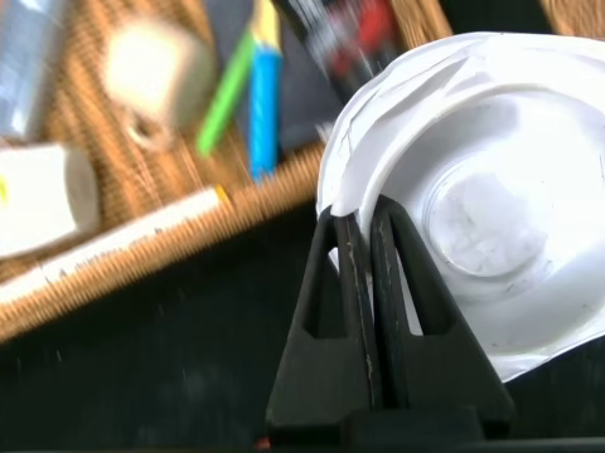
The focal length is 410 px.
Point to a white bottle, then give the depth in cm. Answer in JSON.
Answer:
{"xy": [6, 203], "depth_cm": 23.2}

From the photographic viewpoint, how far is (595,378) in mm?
256

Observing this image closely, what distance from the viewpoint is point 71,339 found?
27.2 cm

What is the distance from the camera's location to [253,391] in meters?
0.26

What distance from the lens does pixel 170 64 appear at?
0.719ft

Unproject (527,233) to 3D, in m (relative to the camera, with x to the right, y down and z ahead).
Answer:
(0.074, 0.002, 0.129)

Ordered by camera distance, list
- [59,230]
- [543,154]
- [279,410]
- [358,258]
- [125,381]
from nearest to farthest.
[279,410]
[358,258]
[543,154]
[59,230]
[125,381]

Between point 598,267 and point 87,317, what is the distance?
28.1 centimetres

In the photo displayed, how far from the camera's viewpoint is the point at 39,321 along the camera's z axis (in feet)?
0.90

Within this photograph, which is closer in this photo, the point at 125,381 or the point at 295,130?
the point at 295,130

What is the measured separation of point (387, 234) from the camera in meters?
0.10

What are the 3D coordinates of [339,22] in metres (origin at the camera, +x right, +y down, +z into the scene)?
(0.020, -0.108, 0.213)

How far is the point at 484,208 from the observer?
0.421 ft

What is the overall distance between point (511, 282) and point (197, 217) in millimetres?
145

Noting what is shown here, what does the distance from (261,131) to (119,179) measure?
0.335 feet

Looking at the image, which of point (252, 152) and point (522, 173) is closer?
point (522, 173)

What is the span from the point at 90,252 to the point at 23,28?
14.6 centimetres

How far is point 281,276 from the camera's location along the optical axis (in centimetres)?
26.9
